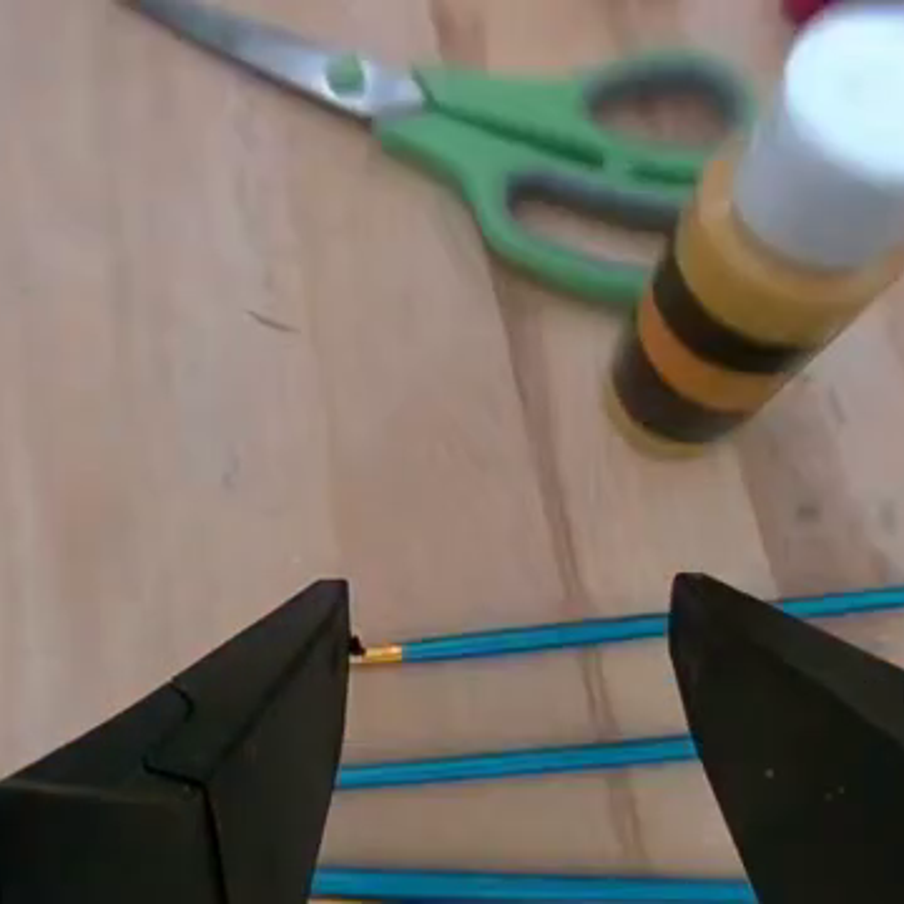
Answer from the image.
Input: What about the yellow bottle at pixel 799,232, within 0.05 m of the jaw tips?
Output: No
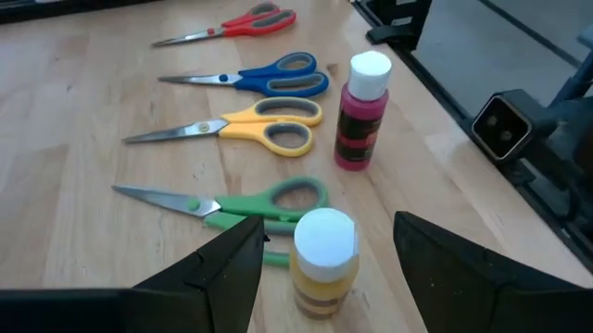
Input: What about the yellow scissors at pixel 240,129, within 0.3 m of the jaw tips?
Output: Yes
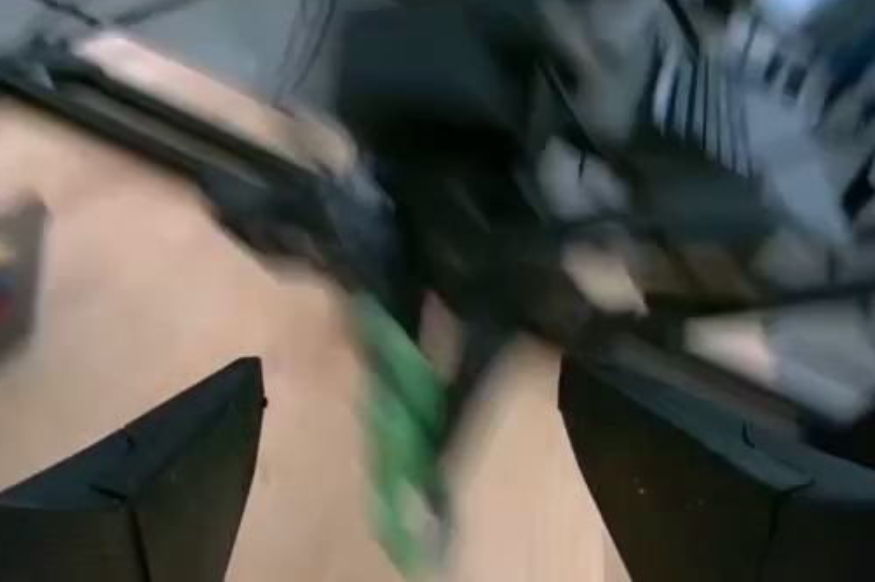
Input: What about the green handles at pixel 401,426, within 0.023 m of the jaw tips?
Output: No
